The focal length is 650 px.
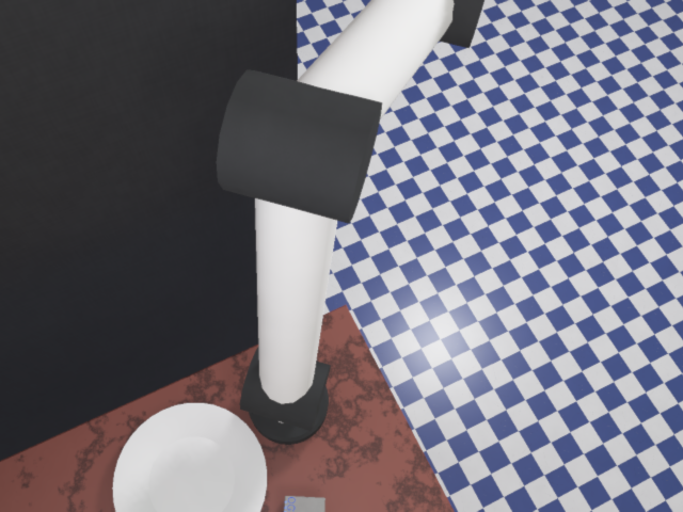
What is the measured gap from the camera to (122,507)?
767mm

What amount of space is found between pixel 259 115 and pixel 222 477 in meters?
0.560

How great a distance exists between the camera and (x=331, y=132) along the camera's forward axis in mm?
371

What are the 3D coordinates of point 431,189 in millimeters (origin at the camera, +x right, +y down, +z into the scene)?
(268, -199, 1958)

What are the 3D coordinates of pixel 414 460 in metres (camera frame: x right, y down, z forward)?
(0.091, 0.256, 0.821)

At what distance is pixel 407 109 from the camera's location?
2070mm

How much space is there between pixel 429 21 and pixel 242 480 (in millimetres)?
576

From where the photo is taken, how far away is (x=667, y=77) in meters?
2.167

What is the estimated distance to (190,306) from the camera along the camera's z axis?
1.104 metres

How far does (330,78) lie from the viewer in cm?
40.9

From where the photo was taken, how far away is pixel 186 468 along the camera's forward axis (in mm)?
798

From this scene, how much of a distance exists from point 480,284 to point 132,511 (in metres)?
1.271

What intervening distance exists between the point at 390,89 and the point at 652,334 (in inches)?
64.02

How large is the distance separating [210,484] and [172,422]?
0.090m

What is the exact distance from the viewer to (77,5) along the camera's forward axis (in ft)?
1.612

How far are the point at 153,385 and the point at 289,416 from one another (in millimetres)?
764

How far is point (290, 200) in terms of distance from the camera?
394mm

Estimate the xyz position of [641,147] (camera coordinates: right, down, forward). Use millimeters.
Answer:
(925, -334, 2052)
